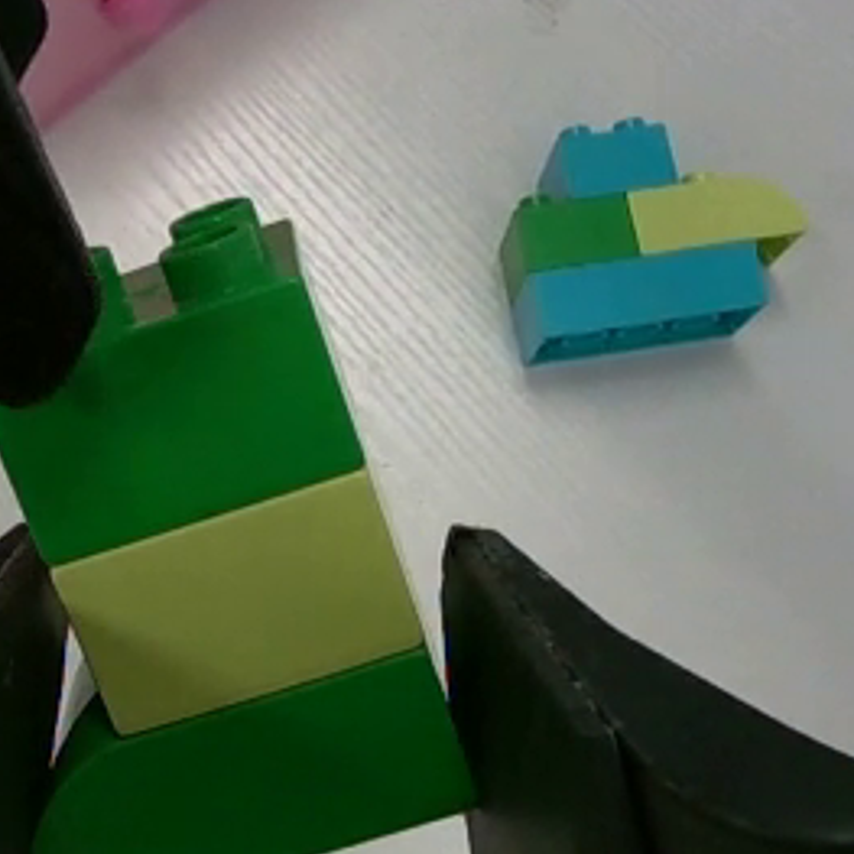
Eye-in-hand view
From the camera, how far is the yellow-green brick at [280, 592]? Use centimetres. 11.9 cm.
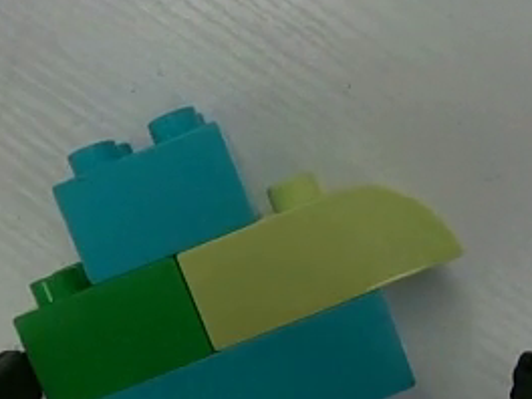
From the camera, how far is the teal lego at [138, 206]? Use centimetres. 14.0 cm.
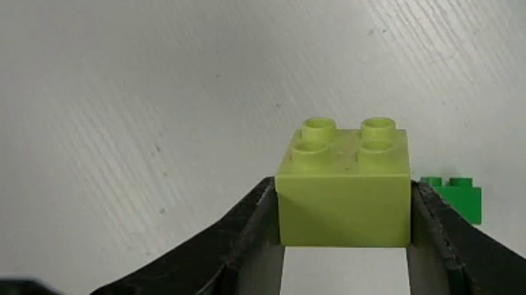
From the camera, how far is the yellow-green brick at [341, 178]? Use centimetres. 12.4 cm.
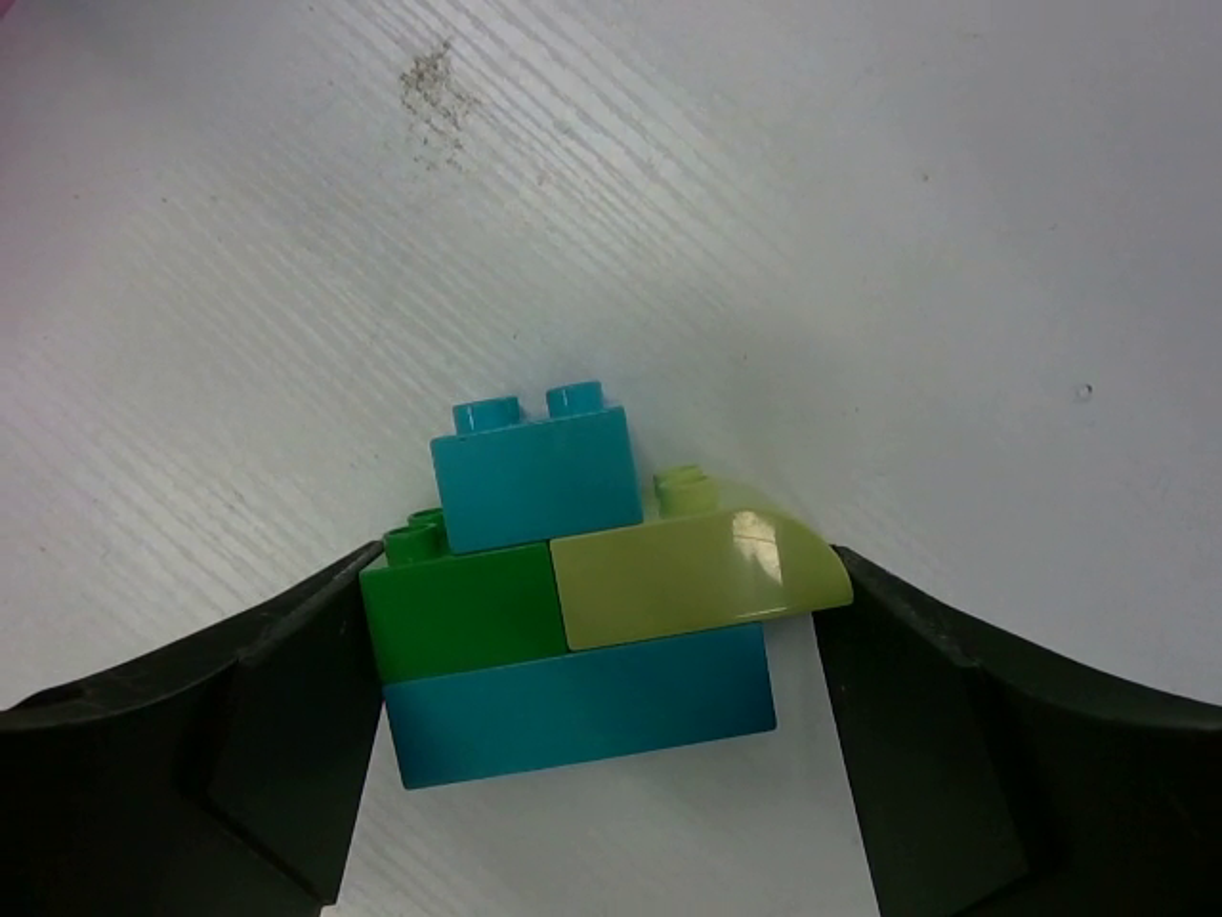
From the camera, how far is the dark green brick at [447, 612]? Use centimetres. 12.1 cm.
